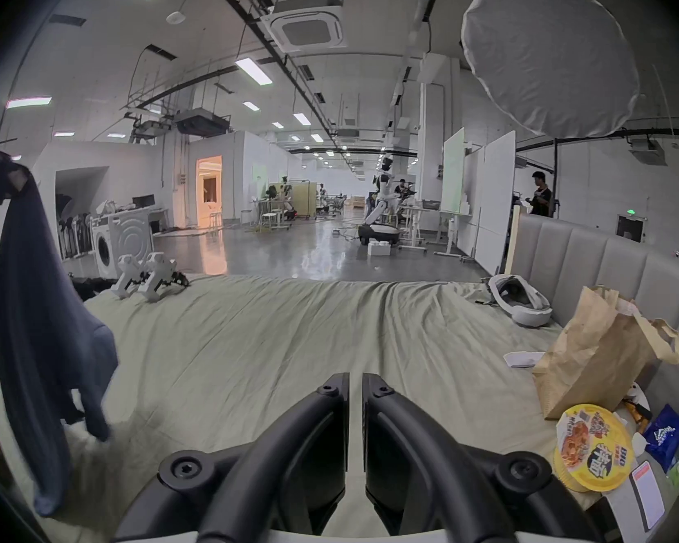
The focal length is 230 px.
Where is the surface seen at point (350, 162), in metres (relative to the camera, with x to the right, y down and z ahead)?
(0.279, -3.270, 6.478)

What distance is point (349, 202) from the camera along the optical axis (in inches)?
258.61

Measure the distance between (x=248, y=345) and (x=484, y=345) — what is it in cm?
59.9

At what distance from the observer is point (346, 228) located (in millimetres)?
5344

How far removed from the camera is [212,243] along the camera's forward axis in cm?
443.5

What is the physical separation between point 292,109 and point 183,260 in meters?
5.64

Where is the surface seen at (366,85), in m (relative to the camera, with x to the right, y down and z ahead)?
(0.652, -5.231, 5.176)

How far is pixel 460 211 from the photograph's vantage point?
3.18 meters

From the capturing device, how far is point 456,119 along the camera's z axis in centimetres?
447.6

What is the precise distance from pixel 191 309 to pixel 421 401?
2.390ft

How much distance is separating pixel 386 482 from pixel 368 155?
23.851 ft

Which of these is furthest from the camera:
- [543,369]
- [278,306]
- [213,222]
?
[213,222]

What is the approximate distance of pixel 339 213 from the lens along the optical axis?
259.28 inches

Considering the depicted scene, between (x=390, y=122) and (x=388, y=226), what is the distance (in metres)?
4.40

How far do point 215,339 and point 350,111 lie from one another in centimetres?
768.7

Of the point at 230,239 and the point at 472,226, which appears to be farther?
the point at 230,239

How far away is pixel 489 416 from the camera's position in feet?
0.99

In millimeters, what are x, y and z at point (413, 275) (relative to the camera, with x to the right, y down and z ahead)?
(852, 48, 2580)

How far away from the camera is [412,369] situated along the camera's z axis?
44.7cm

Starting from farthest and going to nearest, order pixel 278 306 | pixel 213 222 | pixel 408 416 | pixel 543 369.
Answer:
pixel 213 222 → pixel 278 306 → pixel 543 369 → pixel 408 416

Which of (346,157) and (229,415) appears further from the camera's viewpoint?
(346,157)

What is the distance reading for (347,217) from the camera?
642.7cm

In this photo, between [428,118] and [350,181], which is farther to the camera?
[350,181]
